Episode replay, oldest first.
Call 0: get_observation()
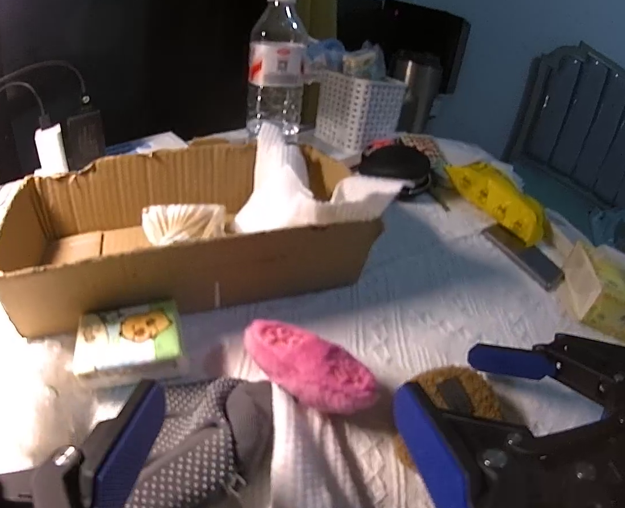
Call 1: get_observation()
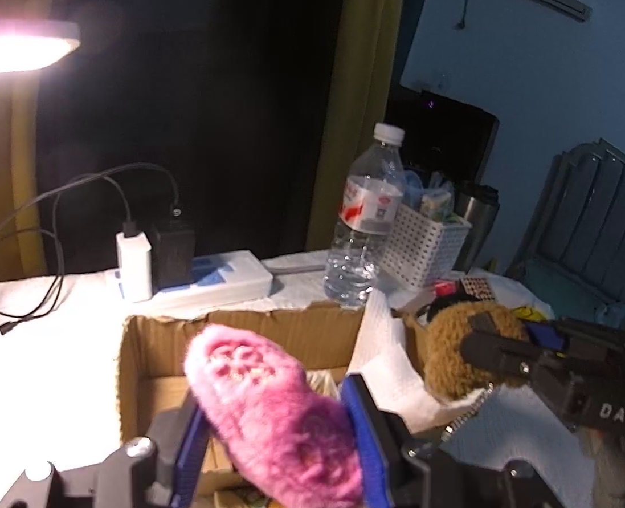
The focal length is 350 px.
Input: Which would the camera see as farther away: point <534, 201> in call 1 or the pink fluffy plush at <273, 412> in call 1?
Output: Point <534, 201> in call 1
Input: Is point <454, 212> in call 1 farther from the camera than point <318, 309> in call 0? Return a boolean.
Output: True
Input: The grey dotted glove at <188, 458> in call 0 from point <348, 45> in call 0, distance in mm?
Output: 1705 millimetres
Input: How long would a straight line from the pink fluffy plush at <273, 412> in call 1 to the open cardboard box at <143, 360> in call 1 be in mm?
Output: 209 millimetres
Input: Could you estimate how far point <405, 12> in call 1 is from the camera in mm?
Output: 1287 millimetres
